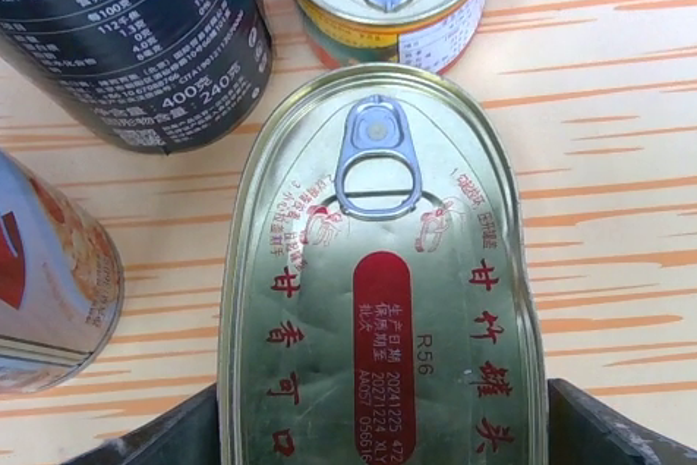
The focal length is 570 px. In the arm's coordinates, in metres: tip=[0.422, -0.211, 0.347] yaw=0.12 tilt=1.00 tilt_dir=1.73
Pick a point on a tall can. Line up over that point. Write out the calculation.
Tall can: pixel (153, 52)
Spot straight below the gripper: (389, 388)
Gap right in the image: about -0.054 m
Gap up in the image: about 0.079 m
Image right, in the arm's axes = (cos(yaw), sin(yaw)) = (cos(0.12), sin(0.12)) = (0.993, 0.120)
Image up, in the arm's axes = (-sin(yaw), cos(yaw)) = (-0.120, 0.993)
Move = gap right * image right + gap up * image up = -0.054 * (0.993, 0.120) + 0.079 * (-0.120, 0.993) = (-0.063, 0.072) m
Goal = tip + move = (0.422, -0.211) + (-0.063, 0.072) = (0.359, -0.139) m
Length of the move = sqrt((-0.063)^2 + 0.072^2) = 0.096 m
Lined up to begin with (within 0.02 m)? 0.096 >= 0.02, so no
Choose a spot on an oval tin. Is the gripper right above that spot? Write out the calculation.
Oval tin: pixel (384, 377)
Spot straight below the gripper: (389, 388)
Gap right in the image: about 0.000 m
Gap up in the image: about 0.003 m
Image right, in the arm's axes = (cos(yaw), sin(yaw)) = (cos(0.12), sin(0.12)) = (0.993, 0.120)
Image up, in the arm's axes = (-sin(yaw), cos(yaw)) = (-0.120, 0.993)
Move = gap right * image right + gap up * image up = 0.000 * (0.993, 0.120) + 0.003 * (-0.120, 0.993) = (0.000, 0.003) m
Goal = tip + move = (0.422, -0.211) + (0.000, 0.003) = (0.422, -0.208) m
Length of the move = sqrt(0.000^2 + 0.003^2) = 0.003 m
Lined up (within 0.02 m)? 0.003 < 0.02, so yes
